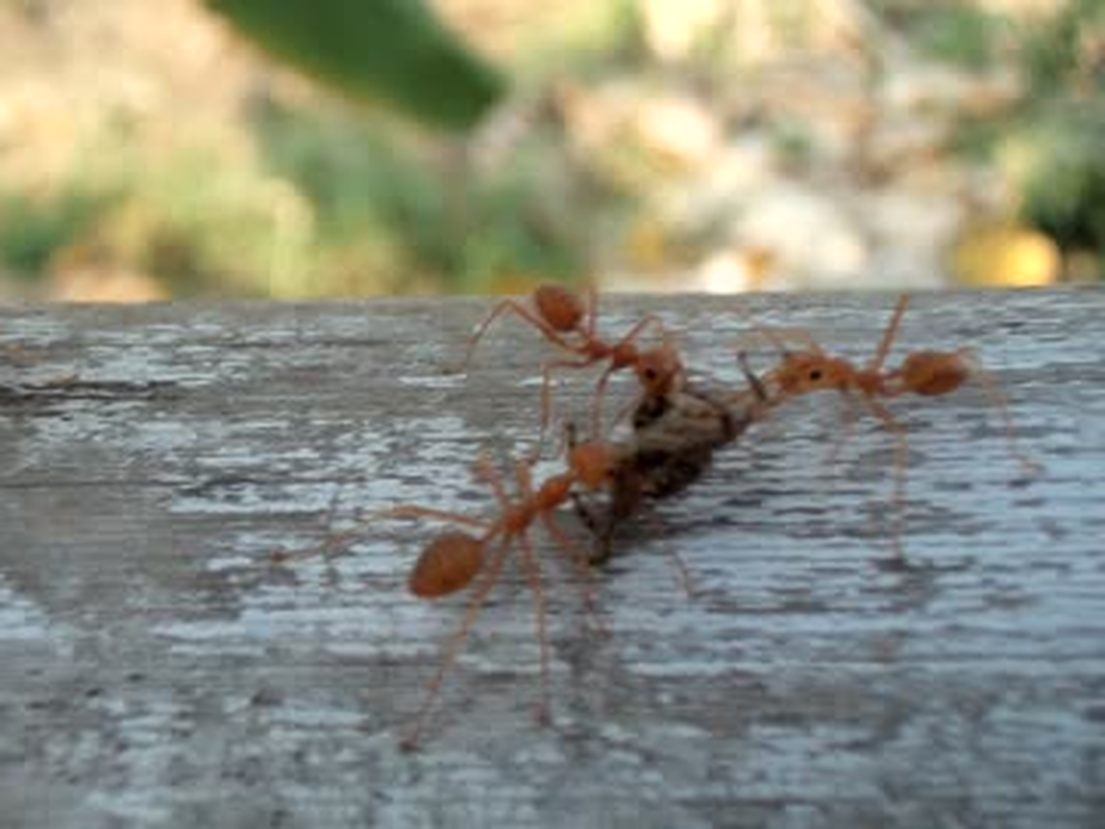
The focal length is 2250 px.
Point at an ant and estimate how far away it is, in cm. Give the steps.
Pixel: (495, 551)
Opposite edges: (400, 744), (584, 443)
Size in the image = sqrt((584 - 400)^2 + (744 - 443)^2) = 353 px
Real size ≈ 1.4 cm
Distance from the camera = focal length * real size / size in the image = 2250 * 1.4 / 353 = 8.9 cm
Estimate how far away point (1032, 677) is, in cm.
8.0
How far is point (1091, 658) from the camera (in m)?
0.08
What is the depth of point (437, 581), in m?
0.09
